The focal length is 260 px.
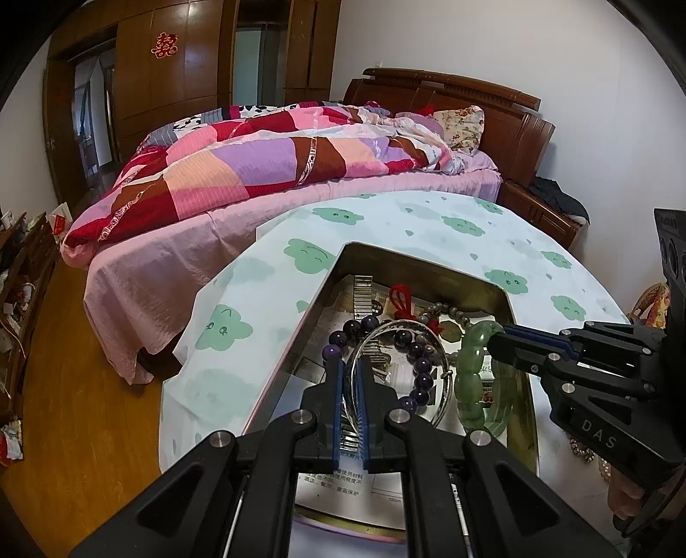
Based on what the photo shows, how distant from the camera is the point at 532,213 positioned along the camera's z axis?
1.134m

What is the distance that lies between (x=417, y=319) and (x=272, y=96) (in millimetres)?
3479

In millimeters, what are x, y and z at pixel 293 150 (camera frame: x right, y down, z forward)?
(-162, -452, 722)

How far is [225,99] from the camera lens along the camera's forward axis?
197.8 centimetres

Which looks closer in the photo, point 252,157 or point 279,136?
point 252,157

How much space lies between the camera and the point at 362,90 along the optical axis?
6.579 ft

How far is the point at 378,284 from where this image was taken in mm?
240

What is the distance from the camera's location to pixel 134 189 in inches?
21.04

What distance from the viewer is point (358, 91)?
6.716 ft

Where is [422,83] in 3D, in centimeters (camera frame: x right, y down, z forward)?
(62.0, -173.0, 156.1)

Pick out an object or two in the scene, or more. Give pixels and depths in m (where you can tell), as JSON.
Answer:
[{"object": "open metal tin", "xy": [422, 275], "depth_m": 0.221}, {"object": "tablecloth", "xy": [386, 219], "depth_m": 0.344}, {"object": "green jade bangle", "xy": [469, 378]}, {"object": "silver bangle", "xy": [446, 378]}, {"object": "purple bead bracelet", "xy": [422, 378]}, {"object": "patchwork quilt", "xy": [257, 163], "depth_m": 0.656}]

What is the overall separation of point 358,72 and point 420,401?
3.271m

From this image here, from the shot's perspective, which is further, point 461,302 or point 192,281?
point 192,281

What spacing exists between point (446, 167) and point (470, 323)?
3.656 ft

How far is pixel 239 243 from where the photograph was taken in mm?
654

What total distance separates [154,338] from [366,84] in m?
2.677

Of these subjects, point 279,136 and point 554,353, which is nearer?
point 554,353

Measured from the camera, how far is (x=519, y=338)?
130 mm
